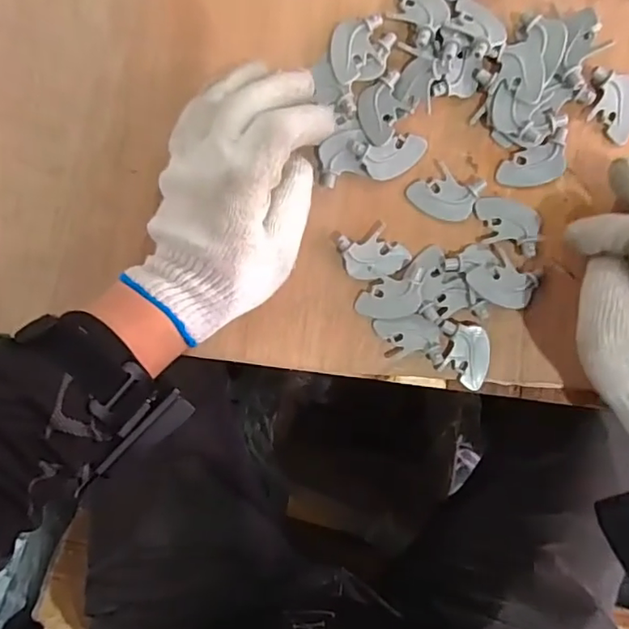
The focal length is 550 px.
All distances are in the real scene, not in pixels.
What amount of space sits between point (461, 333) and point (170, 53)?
27.6 centimetres

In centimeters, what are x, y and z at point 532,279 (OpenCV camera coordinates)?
(14.1, -2.2, 36.1)

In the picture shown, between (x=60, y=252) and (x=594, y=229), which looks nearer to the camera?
(x=594, y=229)

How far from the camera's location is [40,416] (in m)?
0.275

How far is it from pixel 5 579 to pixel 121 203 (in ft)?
2.084

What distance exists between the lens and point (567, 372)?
373mm

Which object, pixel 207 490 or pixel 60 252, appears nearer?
pixel 60 252

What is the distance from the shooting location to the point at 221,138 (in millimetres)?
320

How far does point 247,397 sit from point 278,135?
1.318ft

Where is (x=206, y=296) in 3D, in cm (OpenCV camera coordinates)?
(-6.4, -1.0, 32.9)

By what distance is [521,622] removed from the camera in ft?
1.399

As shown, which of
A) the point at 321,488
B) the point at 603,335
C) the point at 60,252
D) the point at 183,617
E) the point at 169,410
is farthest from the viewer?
the point at 321,488

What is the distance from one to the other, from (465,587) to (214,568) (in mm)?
223

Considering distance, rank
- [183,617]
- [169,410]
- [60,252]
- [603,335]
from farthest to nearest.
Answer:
[183,617], [60,252], [169,410], [603,335]

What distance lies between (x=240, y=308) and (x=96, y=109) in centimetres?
17.9

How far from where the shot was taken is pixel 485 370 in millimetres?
370

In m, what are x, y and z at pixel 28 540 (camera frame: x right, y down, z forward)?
(-0.402, 0.318, 0.768)

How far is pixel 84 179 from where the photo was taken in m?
0.388

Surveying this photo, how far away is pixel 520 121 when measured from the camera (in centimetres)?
35.6

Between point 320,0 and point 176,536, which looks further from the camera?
point 176,536

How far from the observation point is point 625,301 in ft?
1.010

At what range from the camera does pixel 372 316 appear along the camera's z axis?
1.228ft

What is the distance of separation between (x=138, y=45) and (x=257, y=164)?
157mm
